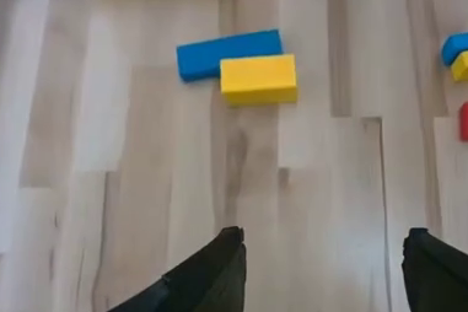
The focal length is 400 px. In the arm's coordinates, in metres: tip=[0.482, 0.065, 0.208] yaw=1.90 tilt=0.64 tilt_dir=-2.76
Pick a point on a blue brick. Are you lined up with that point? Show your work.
Blue brick: pixel (227, 55)
Where the gripper would land if lowered vertically: (315, 277)
Error right in the image ≈ -0.072 m
Error up in the image ≈ 0.183 m
Image right, in the arm's axes = (cos(yaw), sin(yaw)) = (cos(1.90), sin(1.90)) = (-0.323, 0.946)
Image up, in the arm's axes = (-sin(yaw), cos(yaw)) = (-0.946, -0.323)
Move = error right · image right + error up · image up = -0.072 · (-0.323, 0.946) + 0.183 · (-0.946, -0.323) = (-0.150, -0.127) m
New position = tip + move = (0.482, 0.065) + (-0.150, -0.127) = (0.332, -0.062) m
Distance to move = √((-0.150)² + (-0.127)²) = 0.197 m
Lined up (within 0.02 m)? 0.197 ≥ 0.02, so no
